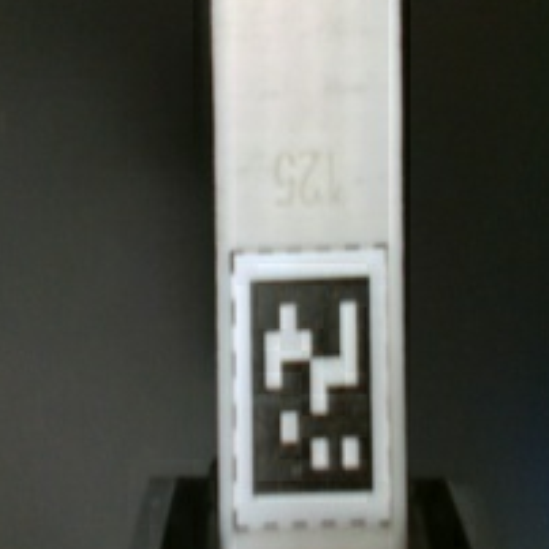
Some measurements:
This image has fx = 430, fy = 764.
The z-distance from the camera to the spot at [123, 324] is 116 millimeters.
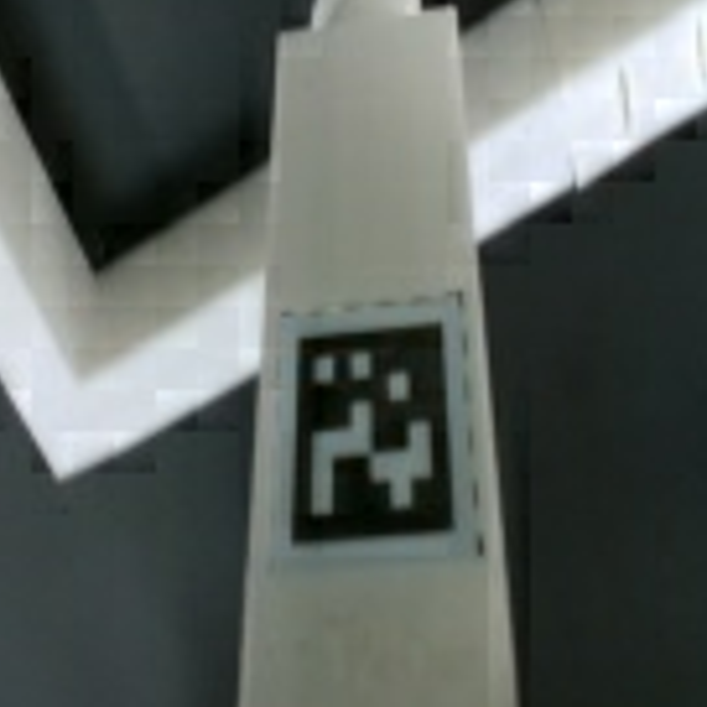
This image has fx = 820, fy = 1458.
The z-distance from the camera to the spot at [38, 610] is 343 millimeters.
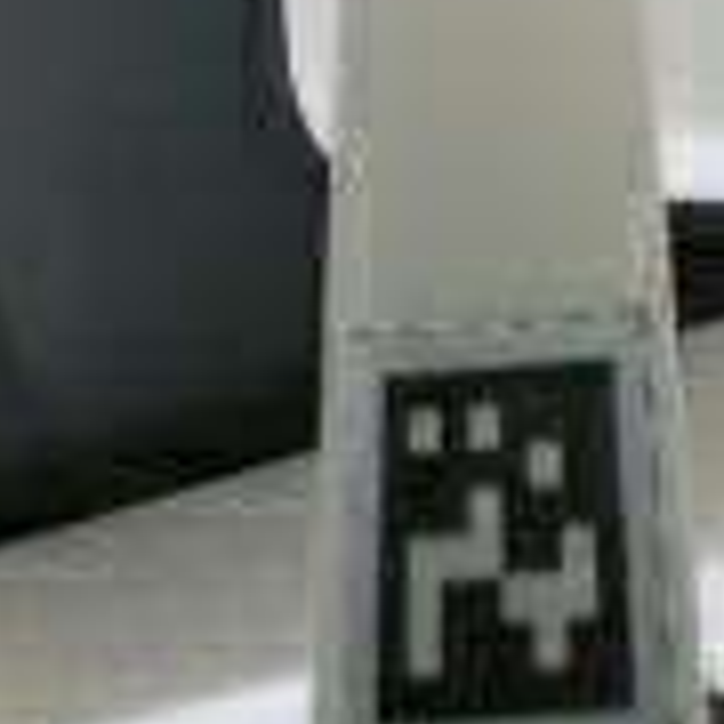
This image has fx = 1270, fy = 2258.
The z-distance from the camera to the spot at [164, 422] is 246 millimeters.
